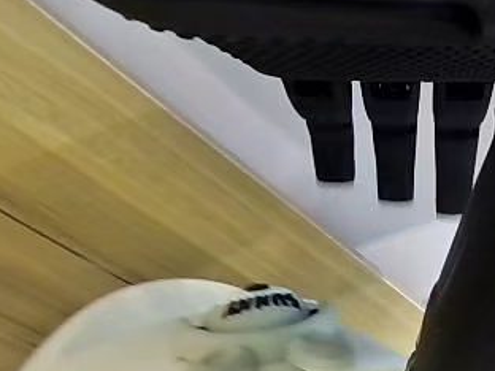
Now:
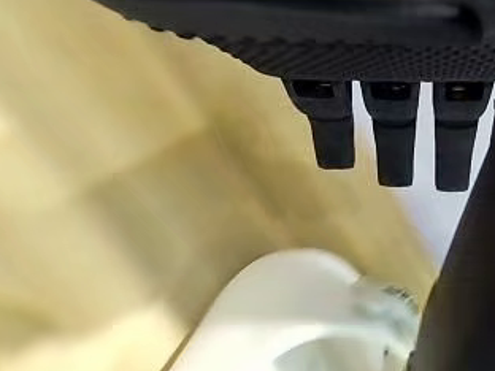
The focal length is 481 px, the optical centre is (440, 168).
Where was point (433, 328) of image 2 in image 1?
on the gripper
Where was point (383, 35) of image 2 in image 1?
on the gripper
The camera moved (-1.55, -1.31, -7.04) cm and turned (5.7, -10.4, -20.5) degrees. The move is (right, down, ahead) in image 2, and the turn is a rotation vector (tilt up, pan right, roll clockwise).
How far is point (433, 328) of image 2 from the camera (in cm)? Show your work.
Same point in image 1: it moves with the camera, so can't triangulate
Depth ≈ 8.4 cm
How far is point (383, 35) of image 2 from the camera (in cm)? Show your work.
Same point in image 1: it moves with the camera, so can't triangulate
Depth ≈ 6.3 cm
